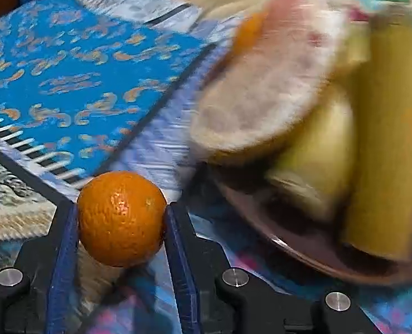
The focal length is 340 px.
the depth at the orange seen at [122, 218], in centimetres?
10.9 cm

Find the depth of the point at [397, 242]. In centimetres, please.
13.5 cm

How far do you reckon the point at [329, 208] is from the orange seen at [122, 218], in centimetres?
9.5 cm

